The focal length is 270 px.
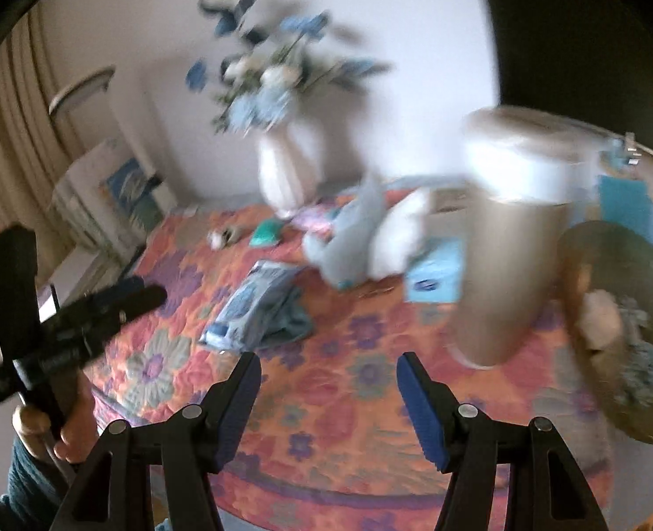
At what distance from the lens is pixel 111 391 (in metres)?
0.27

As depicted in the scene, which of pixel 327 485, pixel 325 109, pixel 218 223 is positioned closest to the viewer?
pixel 327 485

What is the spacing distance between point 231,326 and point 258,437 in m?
0.12

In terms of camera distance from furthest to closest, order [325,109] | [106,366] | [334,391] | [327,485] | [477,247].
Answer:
[325,109] > [106,366] > [334,391] > [327,485] > [477,247]

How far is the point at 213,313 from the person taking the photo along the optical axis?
1.109 ft

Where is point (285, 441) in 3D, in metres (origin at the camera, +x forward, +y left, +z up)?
(0.199, 0.036, -0.151)

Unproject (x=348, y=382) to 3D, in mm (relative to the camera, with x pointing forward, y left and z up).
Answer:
(229, -20, -105)

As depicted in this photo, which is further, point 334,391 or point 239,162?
point 239,162

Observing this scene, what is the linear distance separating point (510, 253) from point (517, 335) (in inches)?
3.08

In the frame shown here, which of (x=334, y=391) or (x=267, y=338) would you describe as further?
(x=267, y=338)

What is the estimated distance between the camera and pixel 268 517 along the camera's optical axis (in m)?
0.15

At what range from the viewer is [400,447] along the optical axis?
17.4cm

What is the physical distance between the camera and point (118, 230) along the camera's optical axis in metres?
0.53

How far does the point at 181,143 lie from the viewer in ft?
1.73

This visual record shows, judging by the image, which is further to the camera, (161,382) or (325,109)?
(325,109)

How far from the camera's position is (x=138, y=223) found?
57.3 centimetres

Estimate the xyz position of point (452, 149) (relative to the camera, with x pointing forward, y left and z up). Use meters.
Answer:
(0.416, -0.222, 0.210)

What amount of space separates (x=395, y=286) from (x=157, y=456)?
0.903ft

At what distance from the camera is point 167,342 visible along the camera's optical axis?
1.050 feet

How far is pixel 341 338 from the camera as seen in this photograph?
0.872 ft

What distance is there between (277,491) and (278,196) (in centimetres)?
39.1

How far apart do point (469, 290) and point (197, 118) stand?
0.59 metres

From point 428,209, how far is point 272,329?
0.19m
